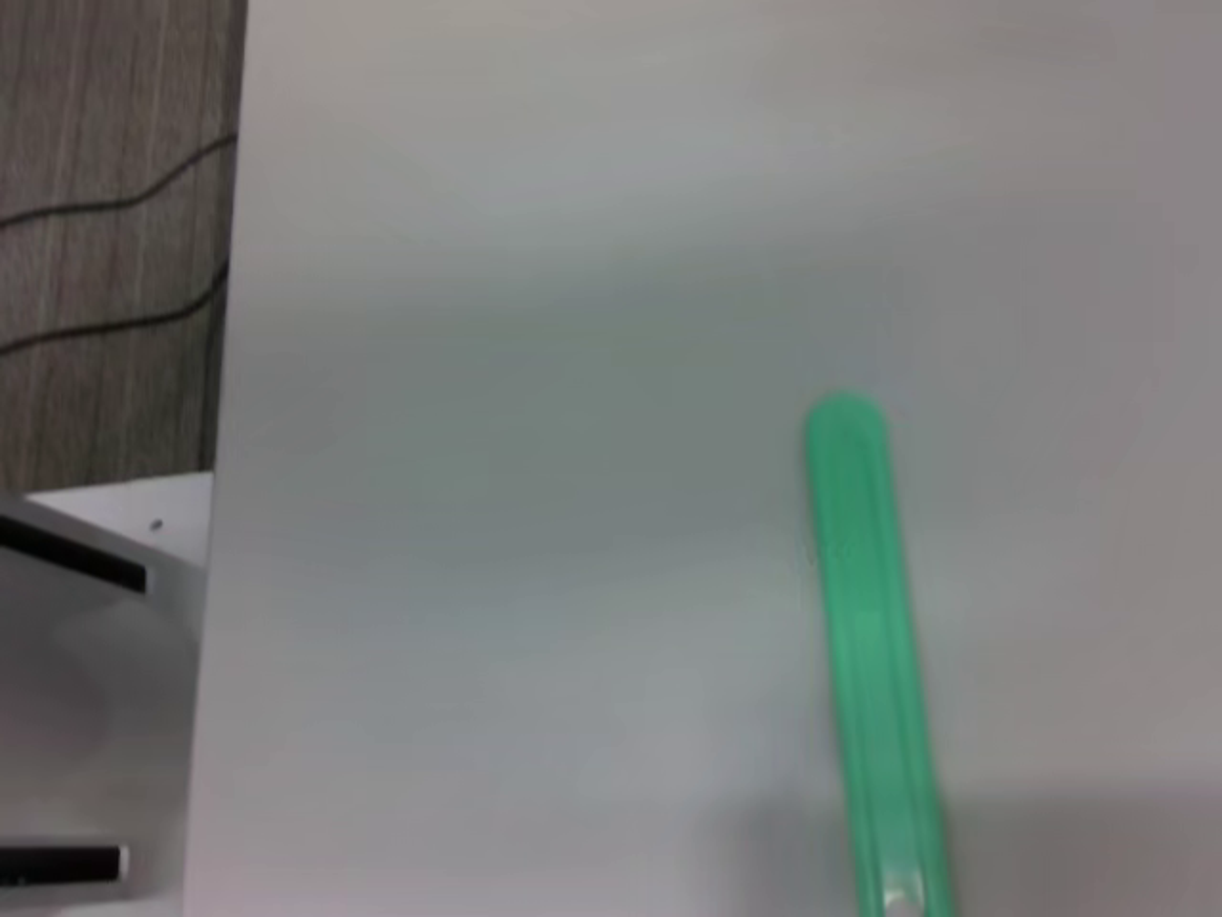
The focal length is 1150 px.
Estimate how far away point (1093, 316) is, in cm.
22.3
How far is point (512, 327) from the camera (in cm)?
25.0
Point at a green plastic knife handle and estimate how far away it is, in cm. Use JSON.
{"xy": [875, 673], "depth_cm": 20.8}
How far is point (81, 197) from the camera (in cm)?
131.5
